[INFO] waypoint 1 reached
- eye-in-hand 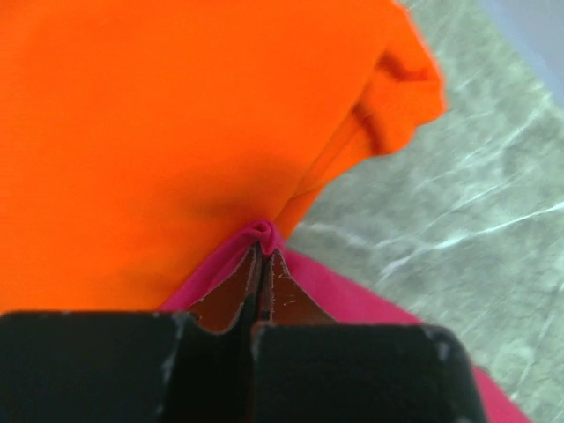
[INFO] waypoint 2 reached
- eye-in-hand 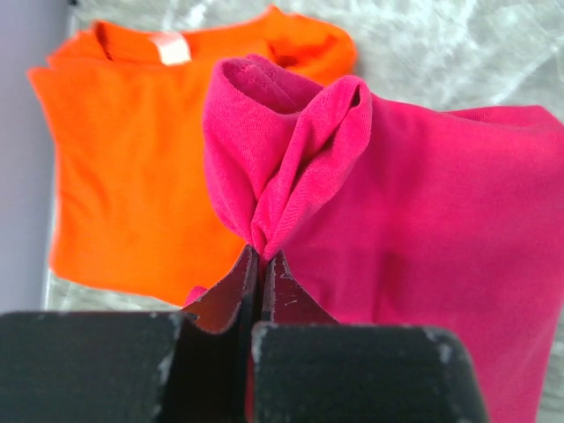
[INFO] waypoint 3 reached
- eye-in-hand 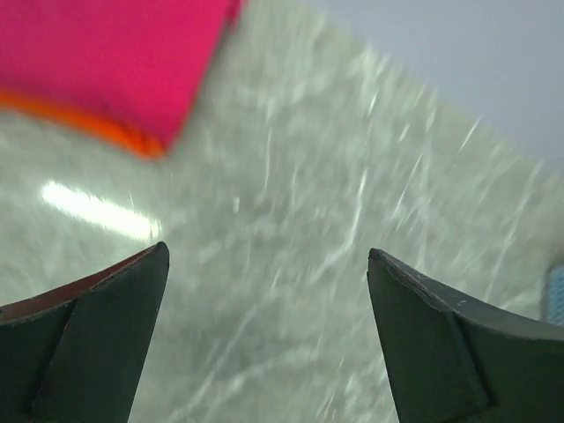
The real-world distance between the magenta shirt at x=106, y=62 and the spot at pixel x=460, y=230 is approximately 19.0 in.
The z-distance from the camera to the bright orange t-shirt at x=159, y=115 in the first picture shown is 5.5 in.
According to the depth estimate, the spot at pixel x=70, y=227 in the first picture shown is 5.6 in from the camera.
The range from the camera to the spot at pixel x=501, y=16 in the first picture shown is 8.0 in.
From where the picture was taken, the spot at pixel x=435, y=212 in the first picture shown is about 8.2 in away.
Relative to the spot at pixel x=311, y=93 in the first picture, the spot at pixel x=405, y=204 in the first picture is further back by 2.2 in.
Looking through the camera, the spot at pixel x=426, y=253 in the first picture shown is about 8.3 in away.
